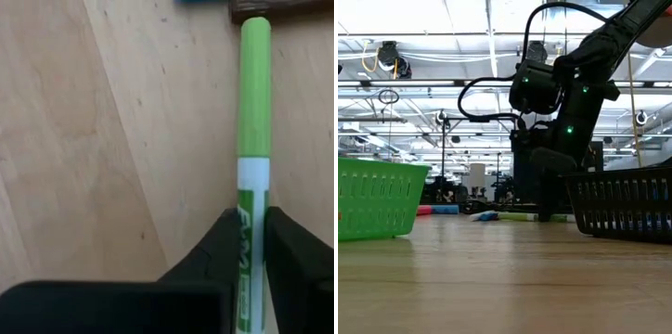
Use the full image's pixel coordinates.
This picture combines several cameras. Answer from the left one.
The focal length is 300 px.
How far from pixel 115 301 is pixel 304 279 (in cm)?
4.2

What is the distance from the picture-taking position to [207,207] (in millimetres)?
94

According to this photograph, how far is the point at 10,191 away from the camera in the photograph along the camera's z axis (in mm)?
103

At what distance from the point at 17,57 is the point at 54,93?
1.5cm

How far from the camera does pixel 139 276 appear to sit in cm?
9.8

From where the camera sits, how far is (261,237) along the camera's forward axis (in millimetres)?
87

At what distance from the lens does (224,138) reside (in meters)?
0.093

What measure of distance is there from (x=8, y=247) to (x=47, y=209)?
1.7 centimetres

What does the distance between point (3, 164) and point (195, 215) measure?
6.2 centimetres

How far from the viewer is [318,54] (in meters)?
0.088

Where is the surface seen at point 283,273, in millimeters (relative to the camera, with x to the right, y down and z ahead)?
(30, 27, 73)

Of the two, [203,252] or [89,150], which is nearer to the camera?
[203,252]

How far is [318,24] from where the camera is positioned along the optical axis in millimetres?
88

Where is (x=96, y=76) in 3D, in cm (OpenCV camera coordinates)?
(-2.1, -2.8, 9.8)

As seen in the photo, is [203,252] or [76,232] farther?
[76,232]

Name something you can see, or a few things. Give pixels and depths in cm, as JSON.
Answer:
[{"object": "green marker", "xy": [254, 111], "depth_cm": 8.6}, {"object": "white barrel", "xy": [253, 186], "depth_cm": 8.7}]

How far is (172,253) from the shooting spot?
0.096 meters

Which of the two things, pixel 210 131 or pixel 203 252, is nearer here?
pixel 203 252
